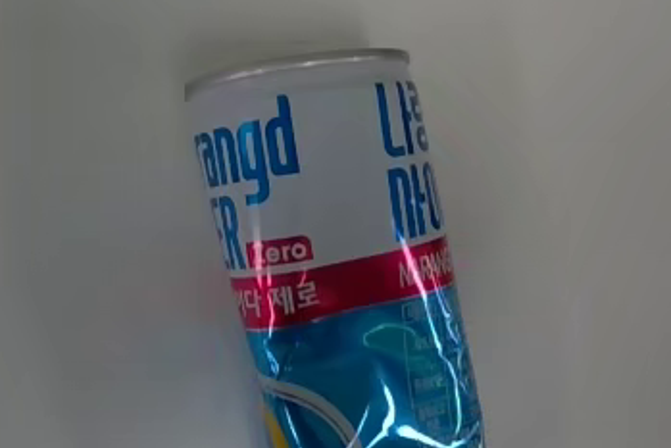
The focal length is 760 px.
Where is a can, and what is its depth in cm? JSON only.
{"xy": [341, 362], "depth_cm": 15.9}
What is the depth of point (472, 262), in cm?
21.8
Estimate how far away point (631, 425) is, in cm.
24.2
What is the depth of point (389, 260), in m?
0.16
